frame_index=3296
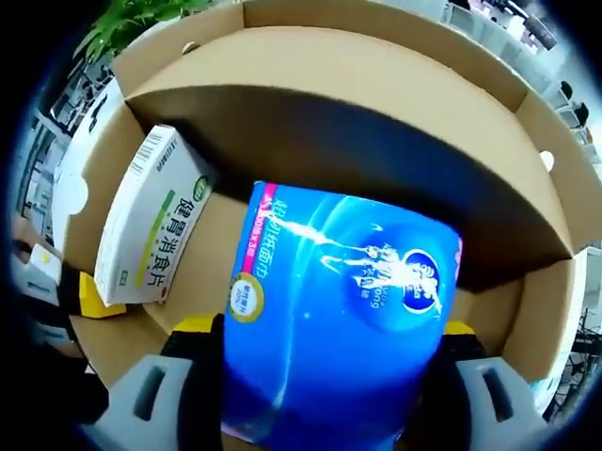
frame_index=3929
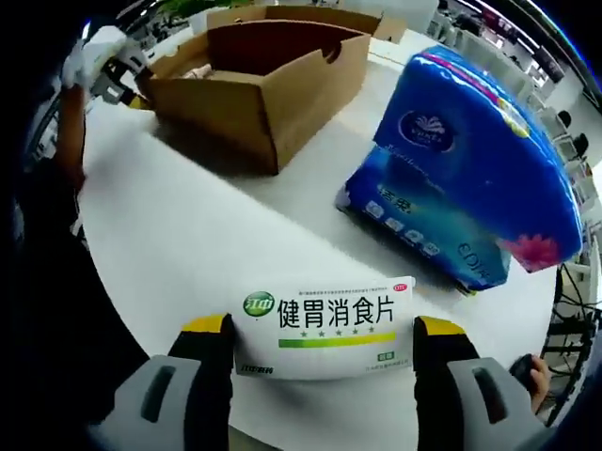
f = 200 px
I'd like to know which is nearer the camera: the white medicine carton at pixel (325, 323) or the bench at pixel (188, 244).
The white medicine carton
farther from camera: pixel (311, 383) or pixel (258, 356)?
Pixel (311, 383)
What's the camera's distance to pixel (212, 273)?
139 millimeters
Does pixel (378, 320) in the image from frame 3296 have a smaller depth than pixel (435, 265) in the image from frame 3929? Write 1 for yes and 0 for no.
1
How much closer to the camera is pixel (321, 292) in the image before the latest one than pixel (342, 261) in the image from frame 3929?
76 millimeters
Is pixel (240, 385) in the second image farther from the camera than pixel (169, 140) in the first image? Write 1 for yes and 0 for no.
1
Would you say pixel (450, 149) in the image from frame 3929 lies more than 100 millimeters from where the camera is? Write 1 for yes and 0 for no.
0
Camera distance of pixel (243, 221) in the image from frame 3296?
136 millimeters
